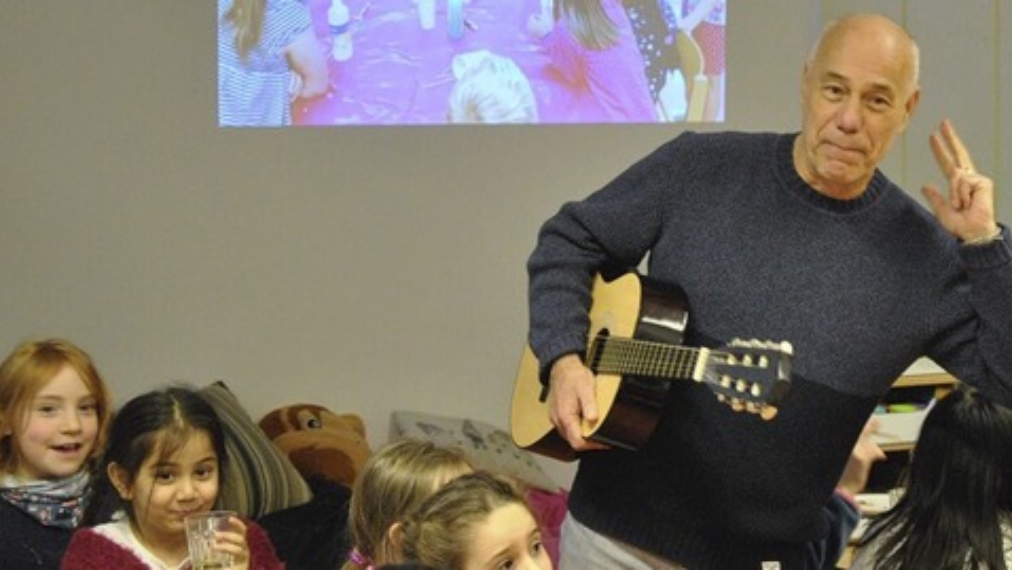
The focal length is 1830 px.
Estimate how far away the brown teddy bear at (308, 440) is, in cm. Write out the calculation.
Edges: (258, 424), (371, 451)
Physical span ≈ 31.7 cm
Span in pixels = sqrt((371 - 258)^2 + (451 - 424)^2) = 116 px
Distance from the camera = focal length * physical span / span in pixels = 1830 * 31.7 / 116 = 500.1 cm
